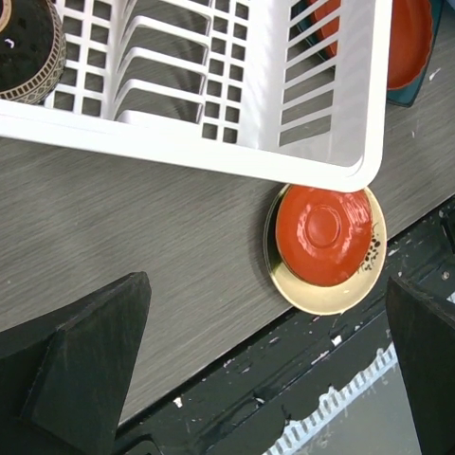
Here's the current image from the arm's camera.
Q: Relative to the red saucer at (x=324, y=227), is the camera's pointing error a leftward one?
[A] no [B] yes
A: [B] yes
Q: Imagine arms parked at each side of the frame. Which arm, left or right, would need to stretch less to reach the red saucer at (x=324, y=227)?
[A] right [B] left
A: [A] right
